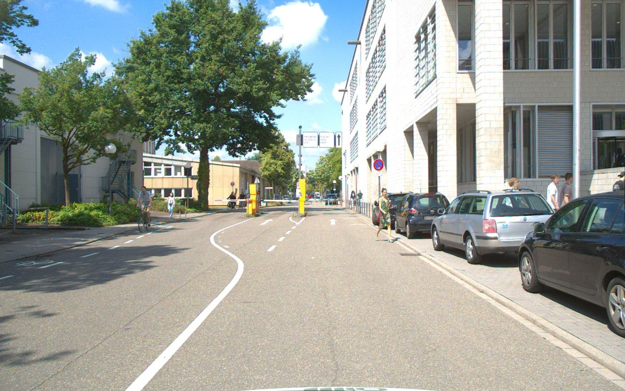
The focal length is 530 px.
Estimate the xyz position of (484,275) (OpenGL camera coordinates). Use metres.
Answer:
(3.11, -1.47, -9.78)

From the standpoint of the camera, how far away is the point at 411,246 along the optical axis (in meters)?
15.2

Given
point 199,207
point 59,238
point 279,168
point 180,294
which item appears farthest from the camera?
point 279,168

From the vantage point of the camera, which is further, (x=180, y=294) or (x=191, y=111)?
(x=191, y=111)

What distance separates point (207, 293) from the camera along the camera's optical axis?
8.00 metres

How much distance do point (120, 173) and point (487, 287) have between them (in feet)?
138

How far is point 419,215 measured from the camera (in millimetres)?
17261

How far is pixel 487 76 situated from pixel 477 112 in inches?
43.0

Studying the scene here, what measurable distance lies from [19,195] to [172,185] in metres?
33.9

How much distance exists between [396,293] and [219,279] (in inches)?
126

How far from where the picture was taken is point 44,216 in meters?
24.7

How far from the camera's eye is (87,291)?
8.42 meters

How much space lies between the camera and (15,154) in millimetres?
30009

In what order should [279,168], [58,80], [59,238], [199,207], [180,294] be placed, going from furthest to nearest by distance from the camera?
1. [279,168]
2. [199,207]
3. [58,80]
4. [59,238]
5. [180,294]

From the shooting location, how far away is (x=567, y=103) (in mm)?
21244

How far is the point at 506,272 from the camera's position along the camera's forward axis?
32.8ft

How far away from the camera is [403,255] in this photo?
13.3 metres

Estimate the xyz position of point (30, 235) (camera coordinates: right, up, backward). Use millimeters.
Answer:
(-10762, -1541, -19680)

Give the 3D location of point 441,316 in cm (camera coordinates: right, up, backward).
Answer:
(157, -150, -669)

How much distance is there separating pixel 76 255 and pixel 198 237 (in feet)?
18.1

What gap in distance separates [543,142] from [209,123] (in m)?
27.8

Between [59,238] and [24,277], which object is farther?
[59,238]
